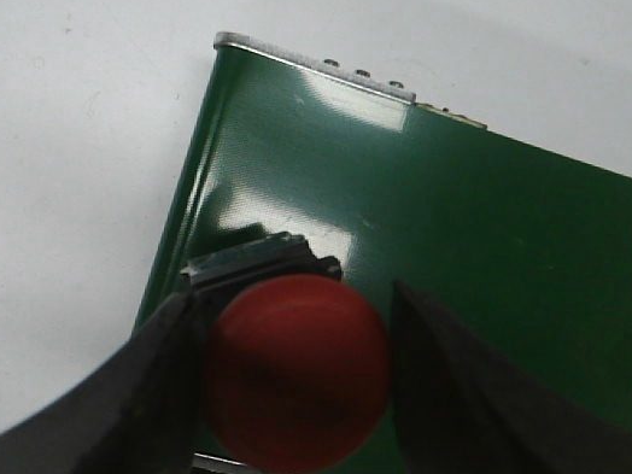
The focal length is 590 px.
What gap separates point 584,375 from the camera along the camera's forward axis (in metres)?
0.258

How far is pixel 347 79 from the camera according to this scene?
0.765 feet

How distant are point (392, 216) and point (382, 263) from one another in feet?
0.063

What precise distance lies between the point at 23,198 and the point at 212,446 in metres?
0.146

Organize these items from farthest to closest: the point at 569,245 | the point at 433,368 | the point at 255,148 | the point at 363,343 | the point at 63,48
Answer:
the point at 63,48 → the point at 569,245 → the point at 255,148 → the point at 363,343 → the point at 433,368

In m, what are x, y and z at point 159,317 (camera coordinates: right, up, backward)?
(-0.026, -0.014, -0.101)

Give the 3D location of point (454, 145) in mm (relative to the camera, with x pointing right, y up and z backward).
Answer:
(56, 37, -243)

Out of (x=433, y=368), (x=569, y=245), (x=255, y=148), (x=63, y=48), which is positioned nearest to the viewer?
(x=433, y=368)

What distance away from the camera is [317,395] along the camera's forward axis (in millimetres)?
114

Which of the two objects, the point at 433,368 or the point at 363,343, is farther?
the point at 363,343

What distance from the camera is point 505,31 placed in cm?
32.0

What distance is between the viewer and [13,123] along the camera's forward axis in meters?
0.274

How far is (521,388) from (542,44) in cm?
29.1

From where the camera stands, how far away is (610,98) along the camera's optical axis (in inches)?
13.12

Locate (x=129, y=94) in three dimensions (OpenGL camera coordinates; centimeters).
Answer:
(-9.1, 6.9, -28.4)

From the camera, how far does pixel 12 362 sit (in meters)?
0.281

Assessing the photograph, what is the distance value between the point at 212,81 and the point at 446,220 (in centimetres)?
10.9

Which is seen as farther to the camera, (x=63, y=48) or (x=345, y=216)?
(x=63, y=48)

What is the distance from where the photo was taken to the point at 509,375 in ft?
0.275

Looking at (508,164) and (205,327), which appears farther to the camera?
(508,164)

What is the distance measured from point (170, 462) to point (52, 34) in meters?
0.251

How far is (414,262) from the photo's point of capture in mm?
242

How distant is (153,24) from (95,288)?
0.131m
